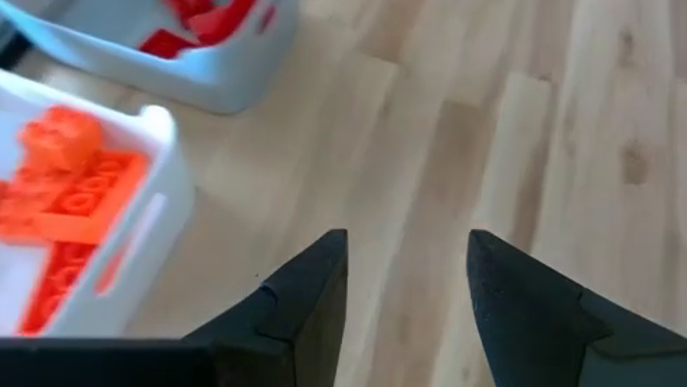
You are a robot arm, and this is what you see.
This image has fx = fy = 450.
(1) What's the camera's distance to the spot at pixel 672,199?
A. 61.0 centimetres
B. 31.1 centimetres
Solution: B.
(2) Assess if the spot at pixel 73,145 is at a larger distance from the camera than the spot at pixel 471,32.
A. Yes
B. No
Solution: B.
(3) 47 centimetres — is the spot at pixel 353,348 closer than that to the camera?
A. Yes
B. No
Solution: A.
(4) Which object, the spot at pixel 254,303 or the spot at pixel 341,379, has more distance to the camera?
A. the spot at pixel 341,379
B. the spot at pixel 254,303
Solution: A.
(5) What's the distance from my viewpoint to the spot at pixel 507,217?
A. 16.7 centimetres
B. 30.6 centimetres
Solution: B.
